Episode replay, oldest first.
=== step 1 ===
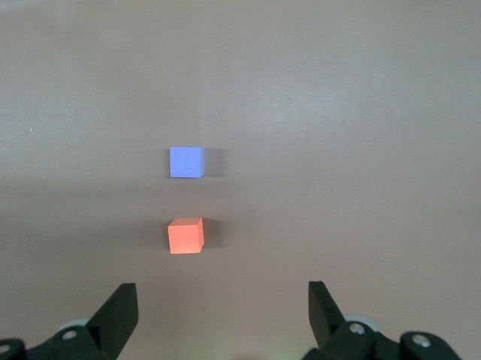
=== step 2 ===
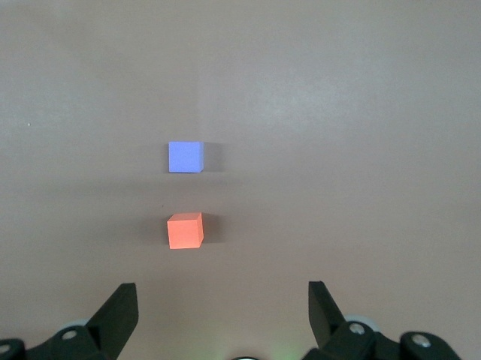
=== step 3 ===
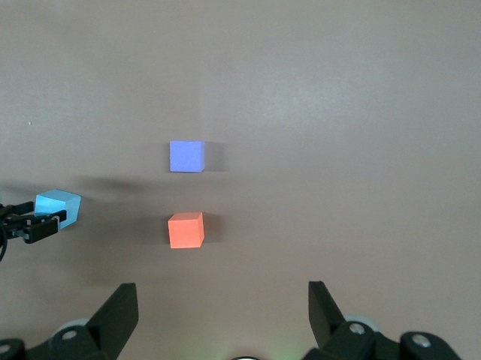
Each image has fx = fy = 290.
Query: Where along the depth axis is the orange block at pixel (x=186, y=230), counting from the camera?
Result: about 60.2 cm
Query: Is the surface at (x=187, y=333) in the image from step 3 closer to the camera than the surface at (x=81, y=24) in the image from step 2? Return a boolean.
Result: false
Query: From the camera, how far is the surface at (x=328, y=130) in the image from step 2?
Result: about 61.3 cm
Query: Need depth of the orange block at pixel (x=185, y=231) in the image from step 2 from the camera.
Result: about 60.3 cm
